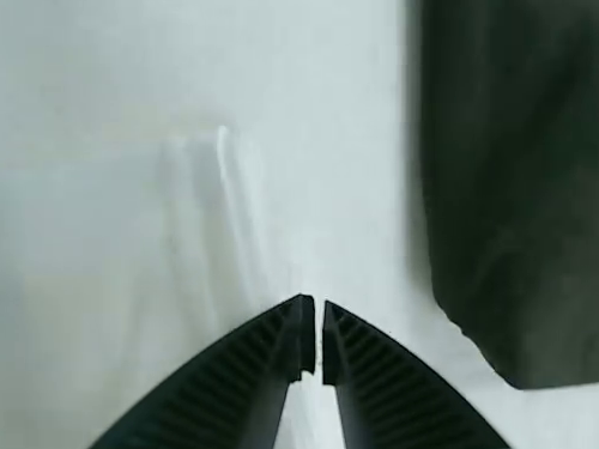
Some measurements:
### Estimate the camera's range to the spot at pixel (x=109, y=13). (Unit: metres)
0.168

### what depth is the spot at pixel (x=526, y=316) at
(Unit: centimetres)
13.1

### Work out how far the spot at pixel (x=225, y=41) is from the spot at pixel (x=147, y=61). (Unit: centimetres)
2.4

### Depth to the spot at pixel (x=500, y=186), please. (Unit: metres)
0.136

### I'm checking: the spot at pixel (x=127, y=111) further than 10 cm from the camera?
Yes.

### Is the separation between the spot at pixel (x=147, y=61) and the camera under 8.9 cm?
No.

